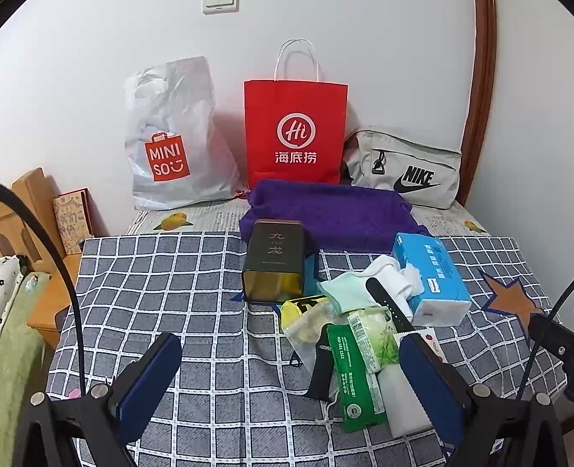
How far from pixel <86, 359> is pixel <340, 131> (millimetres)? 640 millimeters.
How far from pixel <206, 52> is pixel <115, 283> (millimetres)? 575 millimeters.
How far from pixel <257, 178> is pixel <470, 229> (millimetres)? 554 millimeters.
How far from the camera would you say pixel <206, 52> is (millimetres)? 525 millimeters.
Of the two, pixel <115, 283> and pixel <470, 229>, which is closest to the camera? Pixel <115, 283>.
